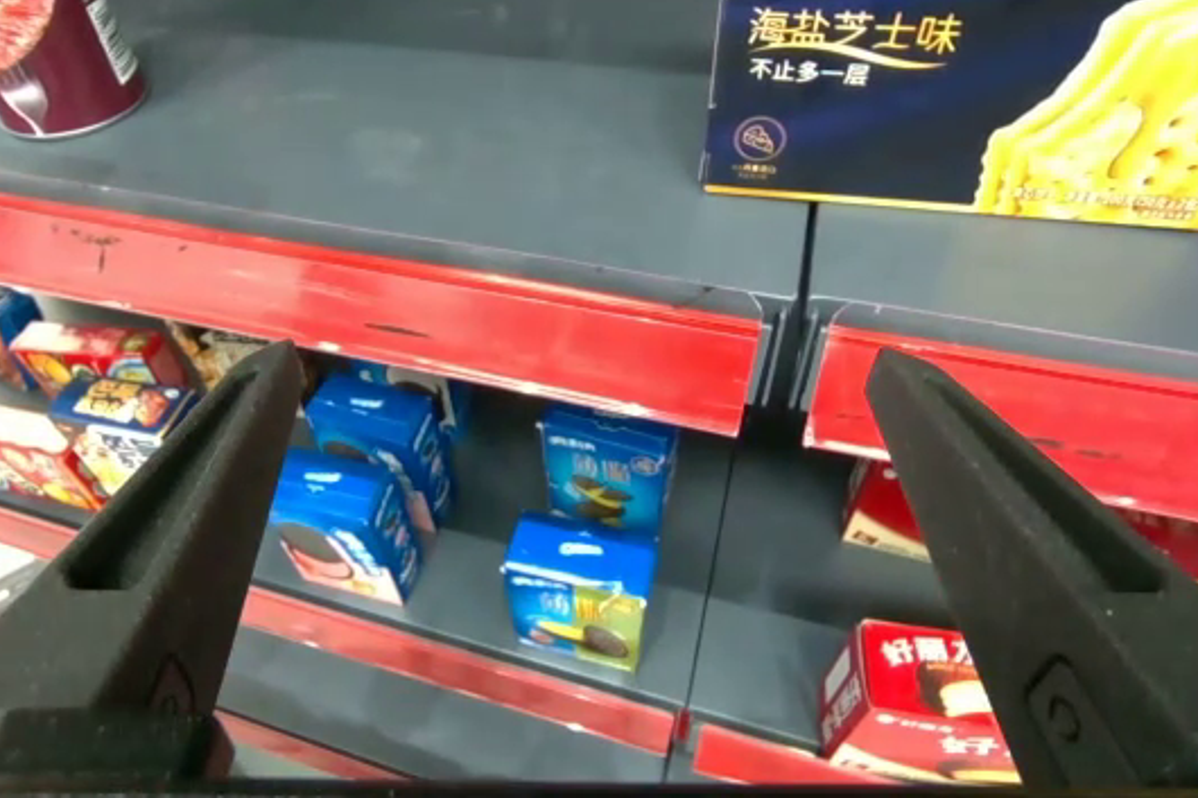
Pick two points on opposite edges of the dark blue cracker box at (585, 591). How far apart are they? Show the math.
True size ~ 9.5 cm
Endpoints: (503, 572), (644, 605)
Size in pixels = sqrt((644 - 503)**2 + (605 - 572)**2) = 145 px
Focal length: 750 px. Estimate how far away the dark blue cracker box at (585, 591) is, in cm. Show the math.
Depth = focal length * true size / size in pixels = 750 * 9.5 / 145 = 49.1 cm
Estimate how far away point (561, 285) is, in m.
0.259
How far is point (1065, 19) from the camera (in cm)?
21.3
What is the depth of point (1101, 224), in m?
0.252
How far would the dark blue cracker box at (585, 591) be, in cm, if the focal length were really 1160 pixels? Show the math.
Depth = focal length * true size / size in pixels = 1160 * 9.5 / 145 = 76.0 cm
